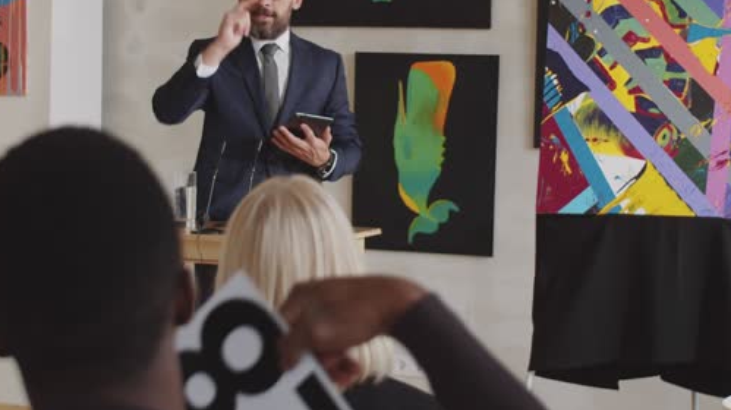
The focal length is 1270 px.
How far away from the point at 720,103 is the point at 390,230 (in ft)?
6.97

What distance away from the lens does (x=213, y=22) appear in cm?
541

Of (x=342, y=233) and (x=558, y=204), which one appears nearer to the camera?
(x=342, y=233)

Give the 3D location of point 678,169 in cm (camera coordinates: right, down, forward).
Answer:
(81, -9, 331)

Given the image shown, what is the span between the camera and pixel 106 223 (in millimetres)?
825

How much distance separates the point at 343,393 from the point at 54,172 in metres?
0.85

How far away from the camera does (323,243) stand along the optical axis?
1484 millimetres

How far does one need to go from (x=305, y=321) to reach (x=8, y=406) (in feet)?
15.8

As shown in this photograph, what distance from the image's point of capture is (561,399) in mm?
5069

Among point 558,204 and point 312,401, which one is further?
point 558,204

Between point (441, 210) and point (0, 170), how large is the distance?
432 cm

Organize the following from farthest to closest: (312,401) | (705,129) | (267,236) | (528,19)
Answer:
(528,19)
(705,129)
(267,236)
(312,401)

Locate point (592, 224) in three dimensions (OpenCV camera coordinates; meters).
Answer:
(0.60, 0.05, 3.34)

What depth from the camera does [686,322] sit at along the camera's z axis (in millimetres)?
3303

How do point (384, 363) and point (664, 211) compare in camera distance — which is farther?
point (664, 211)

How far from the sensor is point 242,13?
11.4 feet

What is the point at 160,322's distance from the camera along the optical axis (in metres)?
0.86

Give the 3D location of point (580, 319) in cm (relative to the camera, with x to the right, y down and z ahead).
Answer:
(56, 30, 334)

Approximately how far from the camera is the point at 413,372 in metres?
5.27

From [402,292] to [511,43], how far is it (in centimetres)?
419

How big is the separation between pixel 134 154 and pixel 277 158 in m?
2.93

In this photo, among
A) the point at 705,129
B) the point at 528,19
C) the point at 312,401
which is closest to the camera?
the point at 312,401

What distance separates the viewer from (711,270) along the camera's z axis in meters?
3.28
